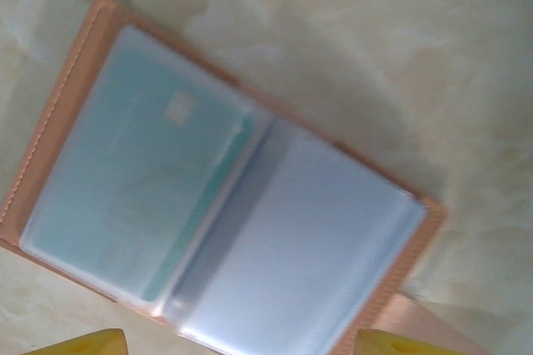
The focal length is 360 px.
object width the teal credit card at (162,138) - 62 mm
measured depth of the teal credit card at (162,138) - 135 mm
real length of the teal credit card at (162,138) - 96 mm
